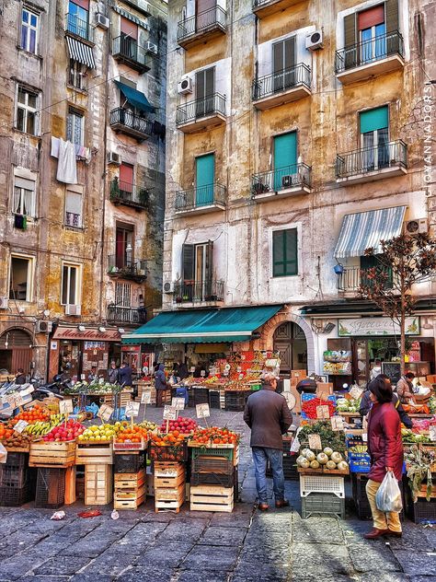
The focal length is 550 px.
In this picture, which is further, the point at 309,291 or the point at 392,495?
the point at 309,291

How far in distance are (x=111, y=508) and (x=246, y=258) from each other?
1582 cm

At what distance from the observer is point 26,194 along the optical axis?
78.3ft

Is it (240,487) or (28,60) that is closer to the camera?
(240,487)

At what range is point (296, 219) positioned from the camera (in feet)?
70.3

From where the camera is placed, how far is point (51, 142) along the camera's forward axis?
2469 centimetres

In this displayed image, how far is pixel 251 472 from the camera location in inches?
376

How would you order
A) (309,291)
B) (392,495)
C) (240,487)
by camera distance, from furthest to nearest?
(309,291) → (240,487) → (392,495)

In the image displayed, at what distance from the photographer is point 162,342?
22.4m

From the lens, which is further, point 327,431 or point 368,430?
point 327,431

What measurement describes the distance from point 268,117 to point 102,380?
12475 mm

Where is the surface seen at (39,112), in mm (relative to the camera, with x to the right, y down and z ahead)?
(-7955, -7914, 24406)

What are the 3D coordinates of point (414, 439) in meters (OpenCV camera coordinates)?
(2.67, 2.02, 7.45)

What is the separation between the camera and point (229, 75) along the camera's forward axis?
78.4 ft

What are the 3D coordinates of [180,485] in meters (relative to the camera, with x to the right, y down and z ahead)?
(-0.51, 2.69, 7.58)

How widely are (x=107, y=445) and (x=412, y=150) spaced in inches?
605

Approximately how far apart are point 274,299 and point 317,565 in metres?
16.3

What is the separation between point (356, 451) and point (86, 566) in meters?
3.83

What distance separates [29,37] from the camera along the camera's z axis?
24328 mm

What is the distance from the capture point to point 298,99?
21859mm

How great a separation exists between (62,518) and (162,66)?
92.4 feet

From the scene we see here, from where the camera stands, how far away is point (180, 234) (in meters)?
24.9

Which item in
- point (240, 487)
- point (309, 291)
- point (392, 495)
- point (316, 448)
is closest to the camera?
point (392, 495)
